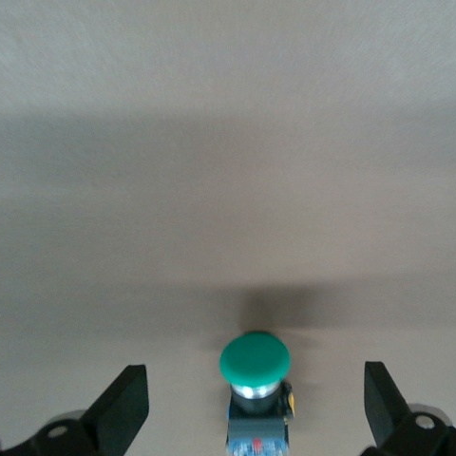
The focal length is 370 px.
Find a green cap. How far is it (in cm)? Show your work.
Location: (256, 360)
Edge pixels: (219, 360), (290, 360)
Size in pixels = 290 − 219 = 71 px
Real size ≈ 3.9 cm
Distance from the camera = focal length × real size ÷ size in pixels = 370 × 3.9 ÷ 71 = 20.3 cm
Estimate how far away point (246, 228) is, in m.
0.194
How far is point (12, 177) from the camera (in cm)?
18.1
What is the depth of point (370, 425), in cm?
13.9
